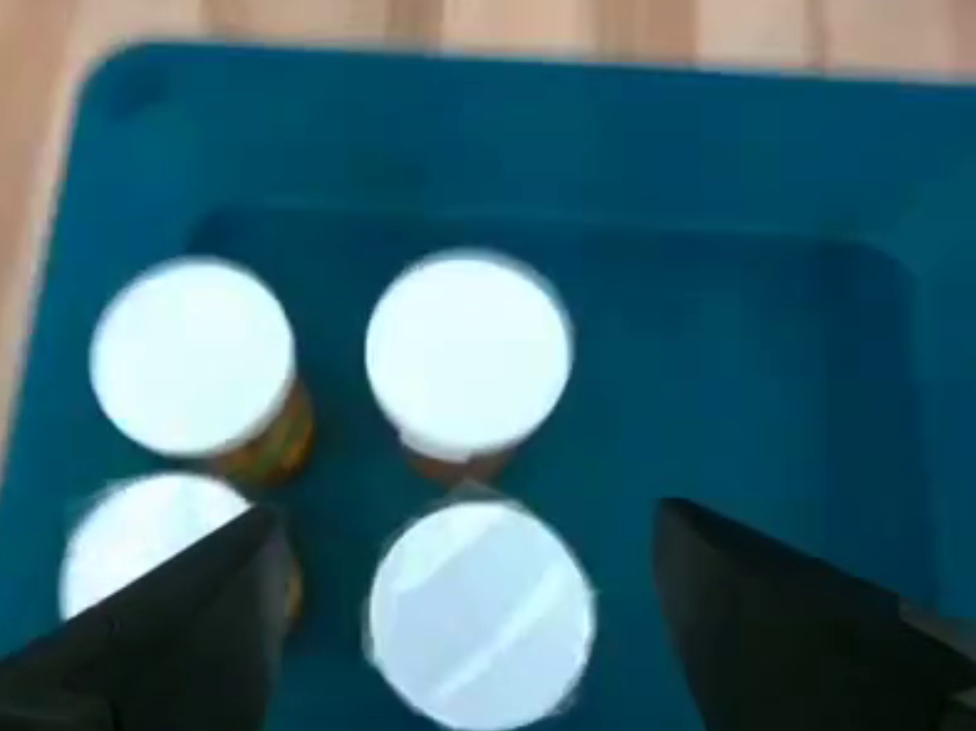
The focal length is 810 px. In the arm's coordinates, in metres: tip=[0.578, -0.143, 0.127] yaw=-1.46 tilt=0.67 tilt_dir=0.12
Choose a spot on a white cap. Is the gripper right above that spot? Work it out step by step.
White cap: pixel (479, 600)
Spot straight below the gripper: (444, 580)
Error right in the picture ≈ 0.007 m
Error up in the picture ≈ -0.004 m
Picture right, in the arm's axes = (cos(yaw), sin(yaw)) = (cos(-1.46), sin(-1.46)) = (0.111, -0.994)
Picture up, in the arm's axes = (-sin(yaw), cos(yaw)) = (0.994, 0.111)
Move = error right * picture right + error up * picture up = 0.007 * (0.111, -0.994) + (-0.004) * (0.994, 0.111) = (-0.003, -0.007) m
New position = tip + move = (0.578, -0.143) + (-0.003, -0.007) = (0.575, -0.150) m
Distance to move = sqrt((-0.003)^2 + (-0.007)^2) = 0.008 m
Lined up (within 0.02 m)? 0.008 < 0.02, so yes
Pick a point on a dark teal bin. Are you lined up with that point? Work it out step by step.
Dark teal bin: pixel (821, 244)
Spot straight below the gripper: (444, 580)
Error right in the picture ≈ 0.127 m
Error up in the picture ≈ 0.112 m
Picture right, in the arm's axes = (cos(yaw), sin(yaw)) = (cos(-1.46), sin(-1.46)) = (0.111, -0.994)
Picture up, in the arm's axes = (-sin(yaw), cos(yaw)) = (0.994, 0.111)
Move = error right * picture right + error up * picture up = 0.127 * (0.111, -0.994) + 0.112 * (0.994, 0.111) = (0.125, -0.114) m
New position = tip + move = (0.578, -0.143) + (0.125, -0.114) = (0.703, -0.257) m
Distance to move = sqrt(0.125^2 + (-0.114)^2) = 0.169 m
Lined up (within 0.02 m)? 0.169 >= 0.02, so no
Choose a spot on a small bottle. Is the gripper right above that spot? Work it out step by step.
Small bottle: pixel (469, 328)
Spot straight below the gripper: (444, 580)
Error right in the picture ≈ 0.007 m
Error up in the picture ≈ 0.055 m
Picture right, in the arm's axes = (cos(yaw), sin(yaw)) = (cos(-1.46), sin(-1.46)) = (0.111, -0.994)
Picture up, in the arm's axes = (-sin(yaw), cos(yaw)) = (0.994, 0.111)
Move = error right * picture right + error up * picture up = 0.007 * (0.111, -0.994) + 0.055 * (0.994, 0.111) = (0.055, -0.001) m
New position = tip + move = (0.578, -0.143) + (0.055, -0.001) = (0.633, -0.144) m
Distance to move = sqrt(0.055^2 + (-0.001)^2) = 0.055 m
Lined up (within 0.02 m)? 0.055 >= 0.02, so no
